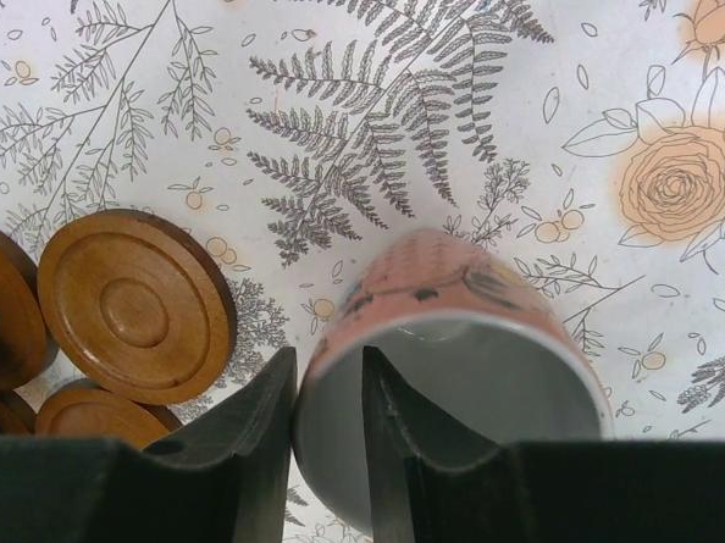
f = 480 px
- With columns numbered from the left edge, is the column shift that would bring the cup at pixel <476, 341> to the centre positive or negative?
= negative
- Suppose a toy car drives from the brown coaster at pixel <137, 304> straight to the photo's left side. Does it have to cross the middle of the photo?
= no
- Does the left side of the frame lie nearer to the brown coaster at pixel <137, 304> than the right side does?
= yes
